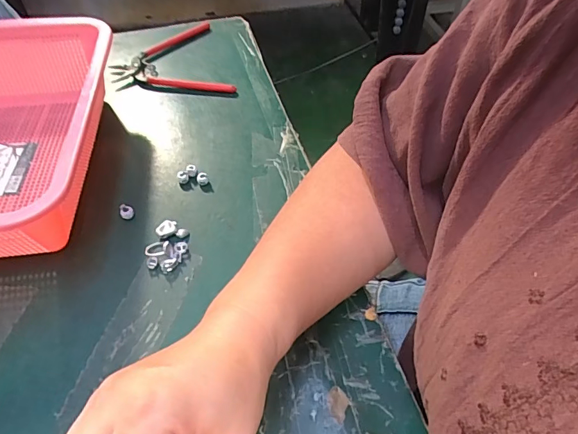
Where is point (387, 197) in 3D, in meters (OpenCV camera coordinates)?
(0.067, -0.013, 0.291)

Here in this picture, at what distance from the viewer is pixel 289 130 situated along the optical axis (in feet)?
1.45

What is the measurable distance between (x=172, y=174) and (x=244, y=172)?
6.5 centimetres

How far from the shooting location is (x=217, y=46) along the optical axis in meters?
0.54

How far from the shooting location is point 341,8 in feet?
6.68

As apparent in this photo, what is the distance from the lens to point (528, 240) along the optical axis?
186 millimetres

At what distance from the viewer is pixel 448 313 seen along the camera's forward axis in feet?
0.73

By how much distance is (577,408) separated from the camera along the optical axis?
0.16 meters

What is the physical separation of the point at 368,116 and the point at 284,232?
0.332 ft

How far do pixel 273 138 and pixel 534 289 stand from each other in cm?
30.0

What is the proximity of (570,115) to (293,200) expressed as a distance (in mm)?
177

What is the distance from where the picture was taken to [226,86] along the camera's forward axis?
1.570ft

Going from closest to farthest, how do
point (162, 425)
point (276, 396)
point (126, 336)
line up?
point (162, 425) → point (276, 396) → point (126, 336)

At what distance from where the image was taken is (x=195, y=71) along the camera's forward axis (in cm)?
50.3

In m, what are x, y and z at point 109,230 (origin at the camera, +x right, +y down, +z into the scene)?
(-0.150, 0.012, 0.366)

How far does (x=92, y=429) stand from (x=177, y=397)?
35mm

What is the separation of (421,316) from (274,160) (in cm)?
21.5

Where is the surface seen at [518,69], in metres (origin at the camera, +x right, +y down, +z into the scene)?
(0.102, -0.066, 0.187)

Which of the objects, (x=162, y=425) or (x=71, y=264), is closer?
(x=162, y=425)

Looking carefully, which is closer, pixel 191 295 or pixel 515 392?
pixel 515 392

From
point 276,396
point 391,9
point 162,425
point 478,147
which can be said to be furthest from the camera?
point 391,9

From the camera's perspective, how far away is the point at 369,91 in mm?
303

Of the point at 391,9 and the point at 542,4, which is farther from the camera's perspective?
the point at 391,9
